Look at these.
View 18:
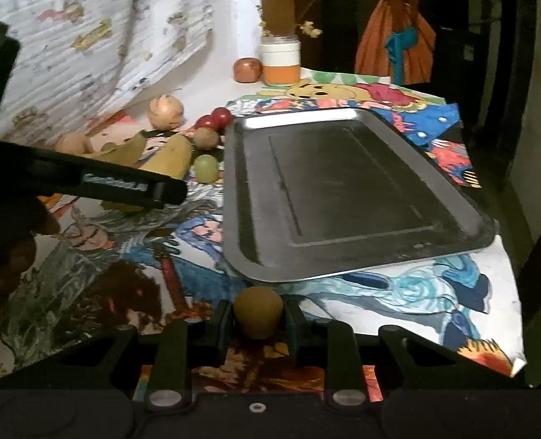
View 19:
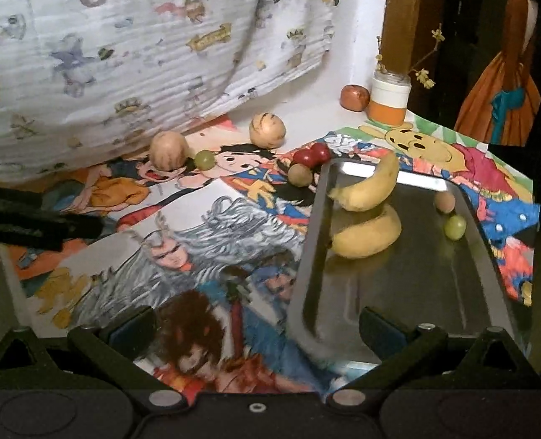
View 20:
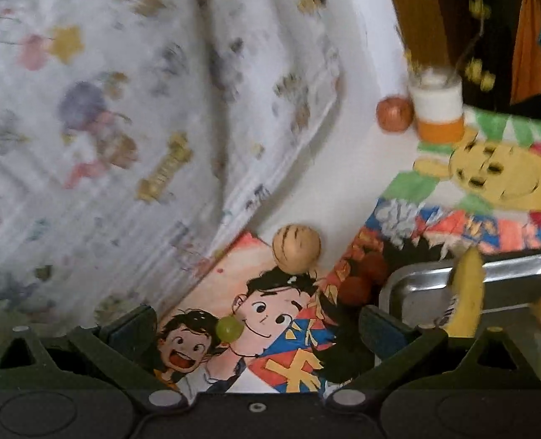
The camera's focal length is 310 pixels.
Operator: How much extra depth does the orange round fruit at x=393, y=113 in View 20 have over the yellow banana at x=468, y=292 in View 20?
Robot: ~24 cm
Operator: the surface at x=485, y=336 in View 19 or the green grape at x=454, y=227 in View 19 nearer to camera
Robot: the surface at x=485, y=336 in View 19
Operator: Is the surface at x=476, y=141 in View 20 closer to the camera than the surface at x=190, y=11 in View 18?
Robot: yep
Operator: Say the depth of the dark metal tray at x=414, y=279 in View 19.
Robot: ~26 cm
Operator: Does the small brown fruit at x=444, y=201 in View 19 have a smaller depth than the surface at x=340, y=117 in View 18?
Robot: yep
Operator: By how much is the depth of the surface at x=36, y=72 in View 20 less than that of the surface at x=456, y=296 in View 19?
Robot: 8 cm
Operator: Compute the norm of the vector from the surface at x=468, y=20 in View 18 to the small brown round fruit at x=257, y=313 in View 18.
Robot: ~256 cm
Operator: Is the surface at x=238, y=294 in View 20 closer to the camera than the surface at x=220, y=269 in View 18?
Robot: nope
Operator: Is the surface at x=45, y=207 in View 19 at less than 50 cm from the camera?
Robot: yep
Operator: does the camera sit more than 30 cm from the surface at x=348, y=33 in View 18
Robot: yep
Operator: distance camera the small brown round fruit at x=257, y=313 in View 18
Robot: ~13 cm
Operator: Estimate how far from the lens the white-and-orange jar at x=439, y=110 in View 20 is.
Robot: ~38 cm
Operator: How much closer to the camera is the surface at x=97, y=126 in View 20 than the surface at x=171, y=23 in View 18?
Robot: 21 cm
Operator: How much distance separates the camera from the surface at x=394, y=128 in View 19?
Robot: ~59 cm
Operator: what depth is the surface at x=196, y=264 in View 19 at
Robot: ~26 cm
